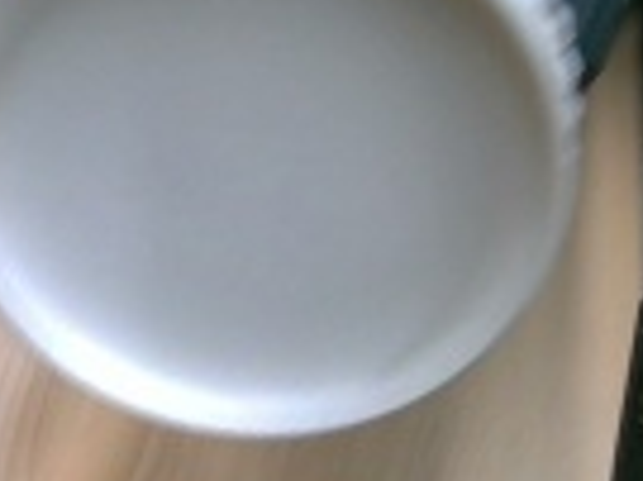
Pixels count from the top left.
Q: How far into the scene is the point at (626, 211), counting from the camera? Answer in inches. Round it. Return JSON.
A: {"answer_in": 13}
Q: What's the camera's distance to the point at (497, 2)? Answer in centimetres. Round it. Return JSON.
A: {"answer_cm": 10}
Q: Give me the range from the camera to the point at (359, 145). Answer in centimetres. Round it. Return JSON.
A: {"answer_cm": 11}
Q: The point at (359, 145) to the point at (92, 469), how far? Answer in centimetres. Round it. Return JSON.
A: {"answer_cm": 13}
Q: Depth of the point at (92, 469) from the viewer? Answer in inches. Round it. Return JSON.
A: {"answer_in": 9}
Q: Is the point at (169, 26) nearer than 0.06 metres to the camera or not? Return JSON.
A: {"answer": false}
